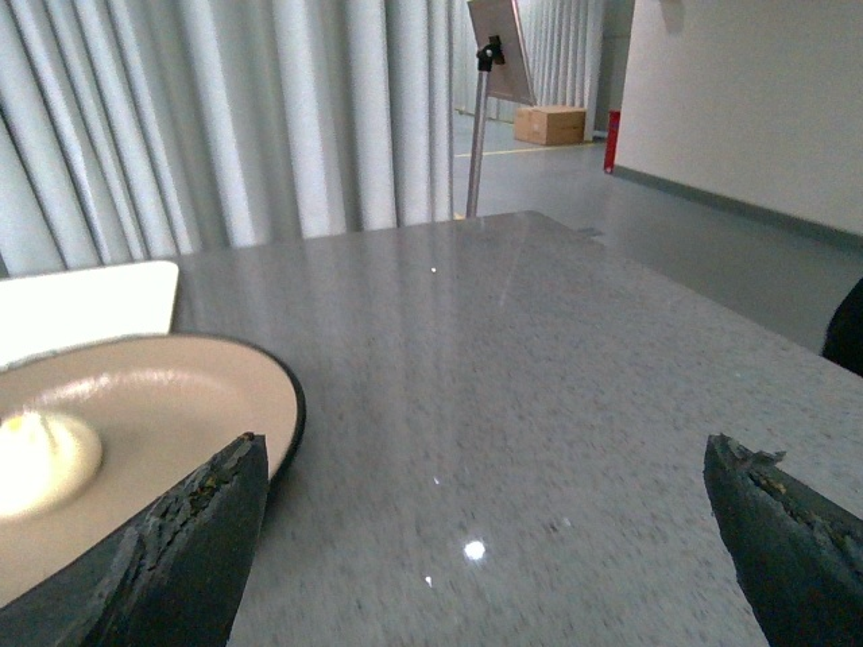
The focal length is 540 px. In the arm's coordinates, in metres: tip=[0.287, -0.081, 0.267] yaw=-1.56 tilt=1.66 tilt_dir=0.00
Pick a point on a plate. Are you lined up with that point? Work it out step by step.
Plate: pixel (166, 401)
Where the gripper would land if it went straight down: below the image
Gap right in the image ≈ -0.180 m
Gap up in the image ≈ 0.199 m
Image right, in the arm's axes = (cos(yaw), sin(yaw)) = (cos(-1.56), sin(-1.56)) = (0.011, -1.000)
Image up, in the arm's axes = (-sin(yaw), cos(yaw)) = (1.000, 0.011)
Move = gap right × image right + gap up × image up = -0.180 × (0.011, -1.000) + 0.199 × (1.000, 0.011) = (0.197, 0.182) m
New position = tip + move = (0.287, -0.081) + (0.197, 0.182) = (0.484, 0.101) m
Length of the move = √(0.197² + 0.182²) = 0.268 m
Lined up (within 0.02 m)? 0.268 ≥ 0.02, so no
